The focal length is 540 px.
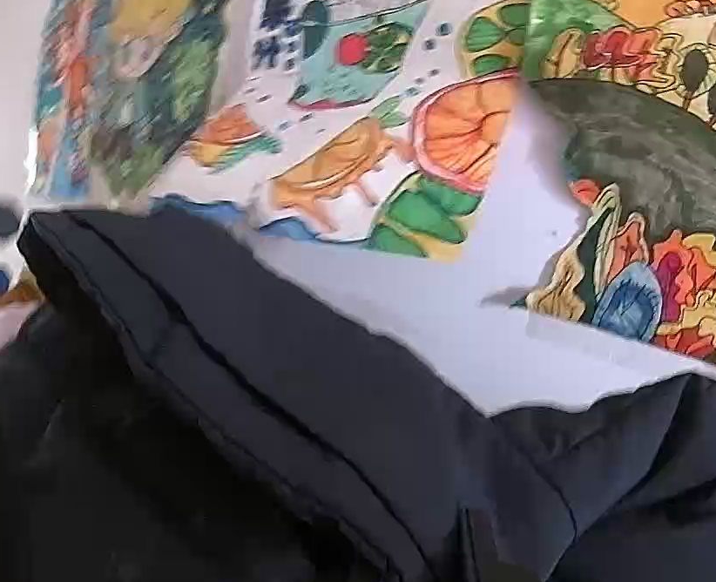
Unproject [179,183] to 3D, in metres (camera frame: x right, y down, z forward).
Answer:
(-0.197, -0.124, 0.562)

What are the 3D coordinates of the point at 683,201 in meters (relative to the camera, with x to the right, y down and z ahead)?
(0.223, -0.072, 0.321)

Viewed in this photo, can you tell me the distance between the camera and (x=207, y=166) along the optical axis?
534mm

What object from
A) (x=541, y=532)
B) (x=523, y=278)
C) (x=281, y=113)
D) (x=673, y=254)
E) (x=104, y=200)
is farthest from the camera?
(x=104, y=200)

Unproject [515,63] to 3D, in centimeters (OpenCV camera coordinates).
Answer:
(11.2, -17.7, 36.7)

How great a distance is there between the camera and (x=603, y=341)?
0.373 m

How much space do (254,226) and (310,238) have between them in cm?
6.7

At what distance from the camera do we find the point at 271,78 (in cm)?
48.1

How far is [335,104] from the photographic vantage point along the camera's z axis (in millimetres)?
449

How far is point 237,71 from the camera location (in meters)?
0.503

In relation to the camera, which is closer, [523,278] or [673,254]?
[673,254]

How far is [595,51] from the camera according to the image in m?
0.330

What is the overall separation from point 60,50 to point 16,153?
222mm

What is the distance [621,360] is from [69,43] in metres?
0.842

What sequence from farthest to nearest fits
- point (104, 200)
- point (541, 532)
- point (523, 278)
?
point (104, 200), point (523, 278), point (541, 532)

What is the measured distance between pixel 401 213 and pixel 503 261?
3.64 inches

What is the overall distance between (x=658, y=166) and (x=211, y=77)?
0.435 meters

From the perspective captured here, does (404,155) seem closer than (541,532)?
No

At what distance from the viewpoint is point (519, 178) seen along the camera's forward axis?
0.384 meters

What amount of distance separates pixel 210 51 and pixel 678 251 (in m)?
0.487

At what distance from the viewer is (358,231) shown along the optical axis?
0.454 m

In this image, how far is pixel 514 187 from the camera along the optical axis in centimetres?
38.8

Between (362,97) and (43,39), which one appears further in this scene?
(43,39)
